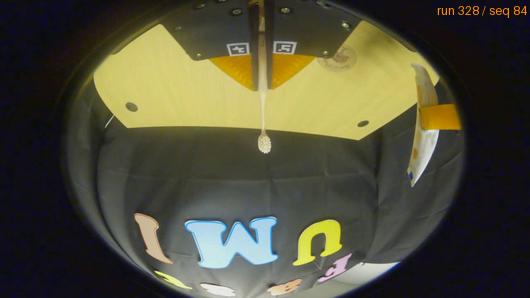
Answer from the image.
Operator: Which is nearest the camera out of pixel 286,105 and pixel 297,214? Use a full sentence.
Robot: Between pixel 286,105 and pixel 297,214, the lens is nearest to pixel 286,105.
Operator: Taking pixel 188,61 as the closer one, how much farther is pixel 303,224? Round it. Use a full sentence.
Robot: Pixel 303,224 is farther from the camera than pixel 188,61 by 12 in.
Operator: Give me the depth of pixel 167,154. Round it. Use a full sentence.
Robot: From the viewpoint of this photo, pixel 167,154 is 16 in away.
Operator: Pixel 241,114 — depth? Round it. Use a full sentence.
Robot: The depth of pixel 241,114 is 15 in.
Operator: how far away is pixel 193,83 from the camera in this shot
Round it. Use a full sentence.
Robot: Measured from the camera, pixel 193,83 is 9 in away.
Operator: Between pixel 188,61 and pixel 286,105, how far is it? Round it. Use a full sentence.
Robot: The vector from pixel 286,105 to pixel 188,61 has a length of 11 in.
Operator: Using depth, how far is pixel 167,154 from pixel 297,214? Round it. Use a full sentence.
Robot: The estimated distance from pixel 297,214 to pixel 167,154 is 24 in.
